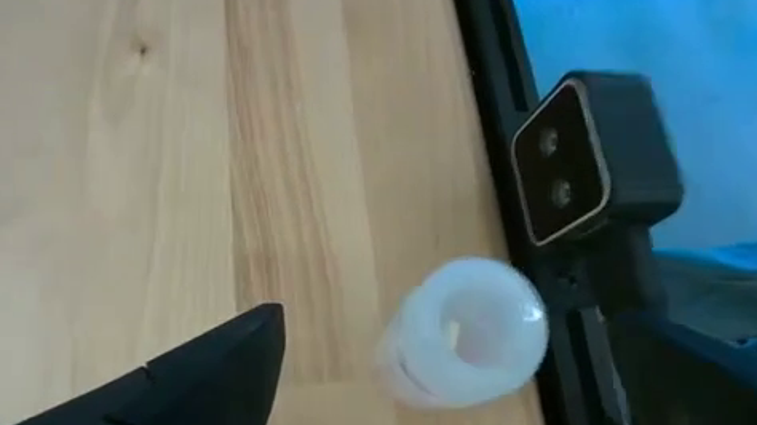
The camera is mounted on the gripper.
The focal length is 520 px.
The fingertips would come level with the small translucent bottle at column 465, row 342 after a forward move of 6 millimeters.
